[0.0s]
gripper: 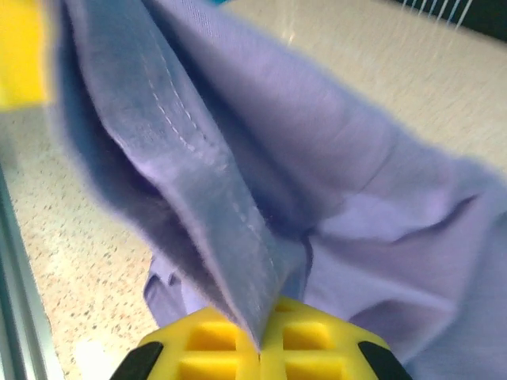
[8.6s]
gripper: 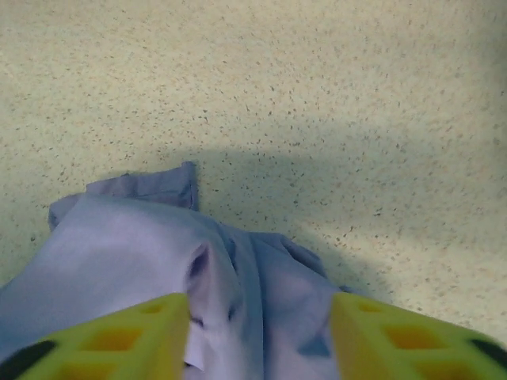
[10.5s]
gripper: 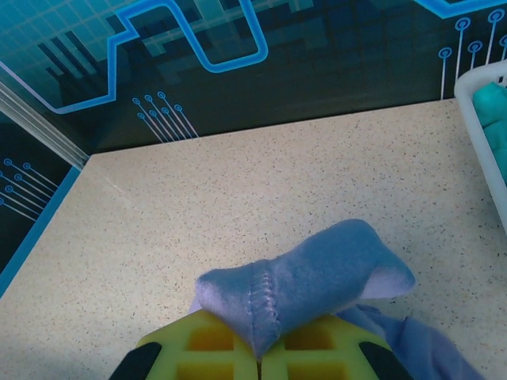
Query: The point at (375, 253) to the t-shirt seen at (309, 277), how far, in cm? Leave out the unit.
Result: 2.1
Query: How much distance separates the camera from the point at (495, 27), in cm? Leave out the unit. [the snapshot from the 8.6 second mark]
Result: 33.0
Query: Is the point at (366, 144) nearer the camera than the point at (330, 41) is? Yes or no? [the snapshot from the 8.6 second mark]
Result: yes
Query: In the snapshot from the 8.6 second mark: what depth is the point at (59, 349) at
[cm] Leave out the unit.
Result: 6.1
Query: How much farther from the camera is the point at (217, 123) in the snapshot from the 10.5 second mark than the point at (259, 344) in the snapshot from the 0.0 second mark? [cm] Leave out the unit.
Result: 62.2
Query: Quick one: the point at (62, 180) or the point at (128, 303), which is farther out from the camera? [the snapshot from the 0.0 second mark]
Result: point at (62, 180)
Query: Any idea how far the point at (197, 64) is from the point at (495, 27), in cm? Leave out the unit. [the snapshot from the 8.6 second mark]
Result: 32.9
